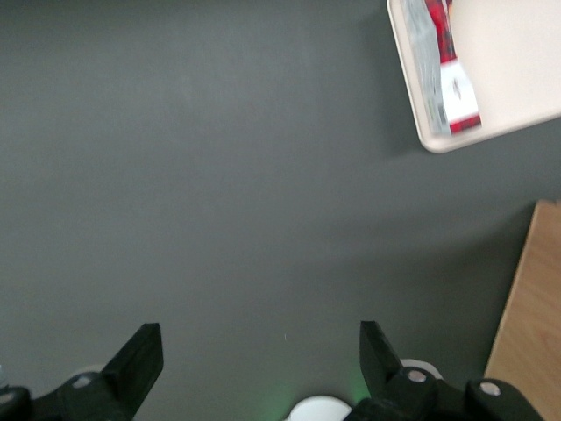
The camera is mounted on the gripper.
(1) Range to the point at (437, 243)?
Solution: About 59.1 centimeters
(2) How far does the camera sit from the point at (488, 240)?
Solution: About 58.2 centimeters
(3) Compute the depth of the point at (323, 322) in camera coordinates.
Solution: About 64.6 centimeters
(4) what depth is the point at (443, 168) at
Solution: About 56.2 centimeters
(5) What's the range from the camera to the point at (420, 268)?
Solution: About 60.5 centimeters
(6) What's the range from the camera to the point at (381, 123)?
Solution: About 55.5 centimeters
